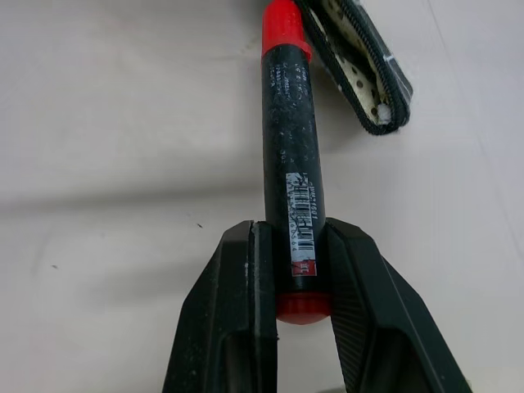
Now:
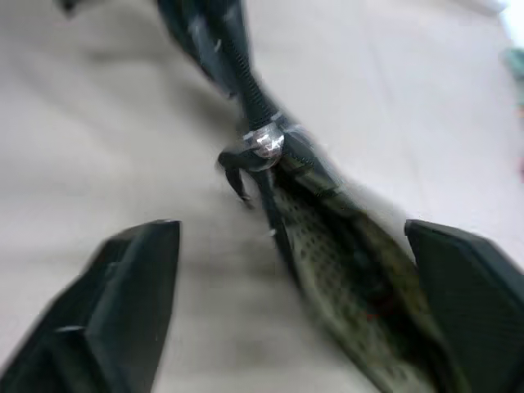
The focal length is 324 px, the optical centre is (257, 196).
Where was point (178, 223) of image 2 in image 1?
on the gripper
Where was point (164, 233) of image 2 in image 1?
on the gripper
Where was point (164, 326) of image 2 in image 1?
on the gripper
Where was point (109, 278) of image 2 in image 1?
on the gripper
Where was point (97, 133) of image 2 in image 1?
out of view
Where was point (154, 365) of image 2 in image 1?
on the gripper
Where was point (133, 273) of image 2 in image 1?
on the gripper
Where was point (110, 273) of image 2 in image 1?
on the gripper
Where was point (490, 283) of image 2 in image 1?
on the gripper
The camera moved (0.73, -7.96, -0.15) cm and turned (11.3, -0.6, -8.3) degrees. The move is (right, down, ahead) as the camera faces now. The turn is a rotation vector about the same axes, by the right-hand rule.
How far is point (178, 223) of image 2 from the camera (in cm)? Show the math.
In image 1: it moves with the camera, so can't triangulate
Depth ≈ 10.2 cm
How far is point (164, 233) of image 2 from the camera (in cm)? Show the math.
In image 1: it moves with the camera, so can't triangulate
Depth ≈ 8.8 cm
